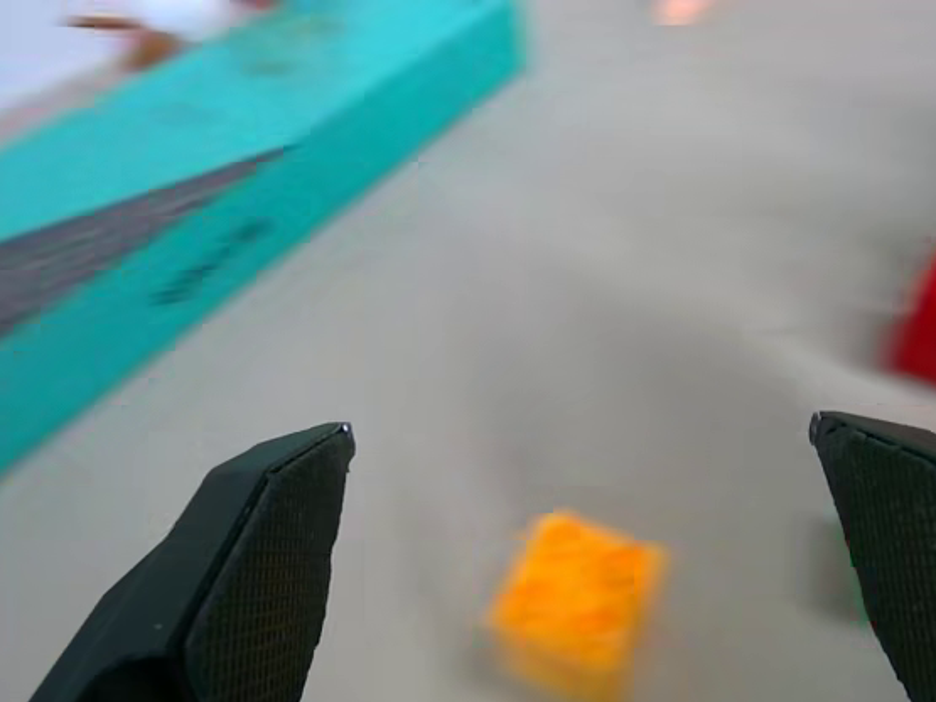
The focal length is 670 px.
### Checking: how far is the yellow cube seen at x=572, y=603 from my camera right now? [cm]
Approximately 15.5 cm.

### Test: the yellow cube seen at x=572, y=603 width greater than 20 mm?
Yes

